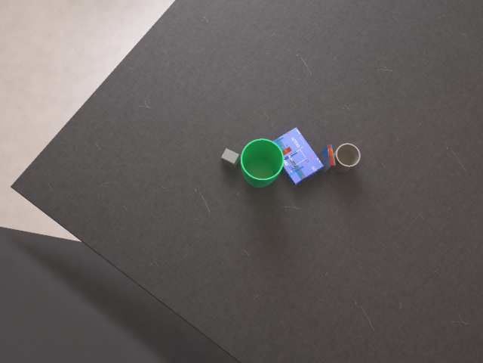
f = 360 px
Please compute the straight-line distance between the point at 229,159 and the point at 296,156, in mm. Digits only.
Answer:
131
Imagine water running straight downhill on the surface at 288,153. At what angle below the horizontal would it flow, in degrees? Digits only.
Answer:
0
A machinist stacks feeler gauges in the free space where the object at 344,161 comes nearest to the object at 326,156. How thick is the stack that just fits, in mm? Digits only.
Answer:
6
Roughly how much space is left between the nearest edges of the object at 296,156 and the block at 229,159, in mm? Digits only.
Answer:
61
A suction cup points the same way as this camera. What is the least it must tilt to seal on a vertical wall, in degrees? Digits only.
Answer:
76
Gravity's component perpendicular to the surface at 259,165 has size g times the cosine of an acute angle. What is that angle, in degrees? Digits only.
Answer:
0
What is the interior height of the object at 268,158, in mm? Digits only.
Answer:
90
